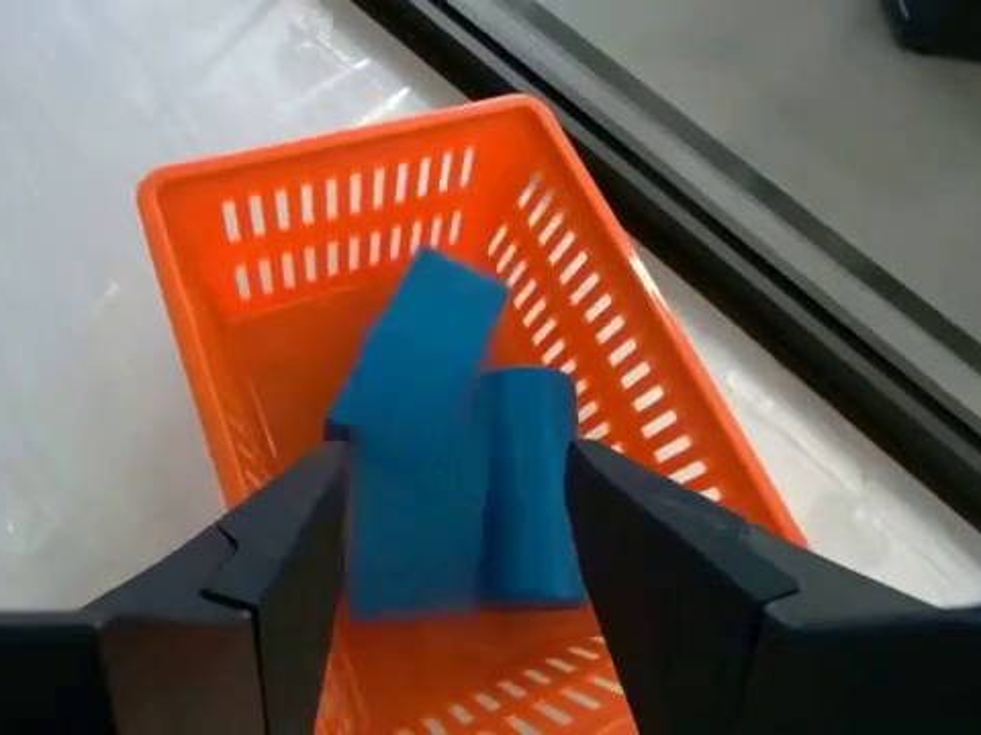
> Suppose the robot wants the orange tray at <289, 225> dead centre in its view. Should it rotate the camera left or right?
Left.
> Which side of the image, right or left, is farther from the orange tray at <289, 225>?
Right.
